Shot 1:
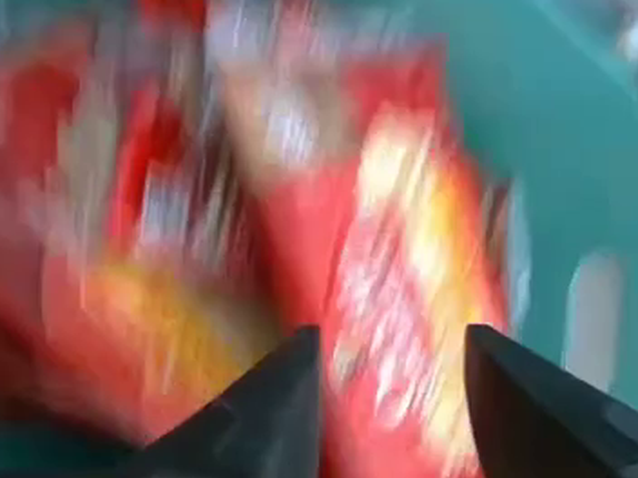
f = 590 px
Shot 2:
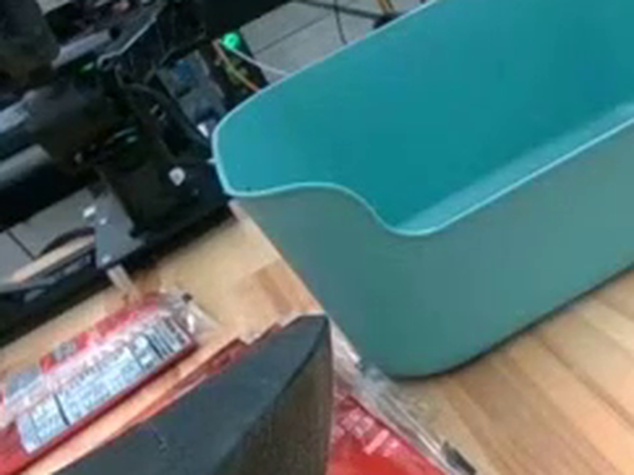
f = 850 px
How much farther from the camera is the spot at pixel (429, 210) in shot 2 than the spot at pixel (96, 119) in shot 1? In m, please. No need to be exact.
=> 0.37 m
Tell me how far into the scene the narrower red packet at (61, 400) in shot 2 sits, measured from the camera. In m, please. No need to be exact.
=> 0.54 m
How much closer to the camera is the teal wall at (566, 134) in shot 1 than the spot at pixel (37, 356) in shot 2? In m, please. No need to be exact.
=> 0.42 m
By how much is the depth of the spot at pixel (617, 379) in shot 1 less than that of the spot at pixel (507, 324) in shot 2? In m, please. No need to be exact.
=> 0.14 m
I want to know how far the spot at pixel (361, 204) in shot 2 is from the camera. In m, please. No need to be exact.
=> 0.33 m
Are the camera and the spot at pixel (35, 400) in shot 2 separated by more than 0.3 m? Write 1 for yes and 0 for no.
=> 1
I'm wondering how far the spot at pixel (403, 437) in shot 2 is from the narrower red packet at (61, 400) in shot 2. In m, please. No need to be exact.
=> 0.27 m
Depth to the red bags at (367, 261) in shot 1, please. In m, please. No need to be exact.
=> 0.16 m
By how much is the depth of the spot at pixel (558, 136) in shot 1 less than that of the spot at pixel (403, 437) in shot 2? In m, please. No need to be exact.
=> 0.09 m
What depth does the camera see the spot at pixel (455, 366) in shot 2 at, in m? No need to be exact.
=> 0.38 m
